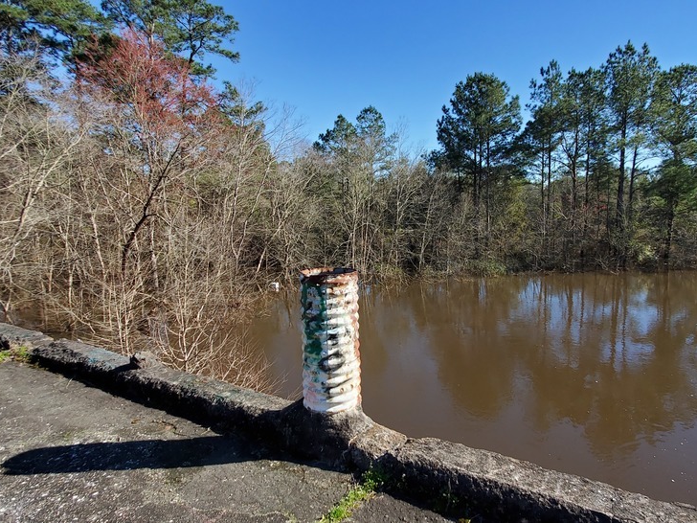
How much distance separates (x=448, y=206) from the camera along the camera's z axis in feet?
64.1

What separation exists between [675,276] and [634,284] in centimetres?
321

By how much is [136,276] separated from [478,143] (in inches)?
706

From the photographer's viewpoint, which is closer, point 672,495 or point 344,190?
point 672,495

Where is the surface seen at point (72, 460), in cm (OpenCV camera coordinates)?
(-155, 114, 267)

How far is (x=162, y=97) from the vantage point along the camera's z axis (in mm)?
9955

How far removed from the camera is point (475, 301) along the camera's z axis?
14053mm

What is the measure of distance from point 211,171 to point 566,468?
10.1 meters

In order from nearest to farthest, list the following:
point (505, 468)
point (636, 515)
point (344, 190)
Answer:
point (636, 515) < point (505, 468) < point (344, 190)

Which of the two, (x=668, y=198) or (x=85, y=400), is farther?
(x=668, y=198)

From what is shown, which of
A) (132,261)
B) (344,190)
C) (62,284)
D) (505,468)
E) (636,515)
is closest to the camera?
(636,515)

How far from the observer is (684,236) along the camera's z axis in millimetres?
18632

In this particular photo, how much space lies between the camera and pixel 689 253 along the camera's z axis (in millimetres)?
18615

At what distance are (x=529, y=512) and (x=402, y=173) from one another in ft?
58.3

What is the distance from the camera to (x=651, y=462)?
4434 millimetres

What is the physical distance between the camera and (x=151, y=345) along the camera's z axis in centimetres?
717

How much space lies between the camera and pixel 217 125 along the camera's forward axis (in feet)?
32.4

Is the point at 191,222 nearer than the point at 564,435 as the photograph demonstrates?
No

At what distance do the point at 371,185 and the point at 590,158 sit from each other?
11464 millimetres

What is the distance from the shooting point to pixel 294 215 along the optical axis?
1630 cm

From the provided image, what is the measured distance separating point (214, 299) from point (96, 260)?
85.5 inches

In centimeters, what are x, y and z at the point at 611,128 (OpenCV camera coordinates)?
(1265, -638, 1838)

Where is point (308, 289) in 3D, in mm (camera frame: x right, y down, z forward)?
(-189, 148, 2264)
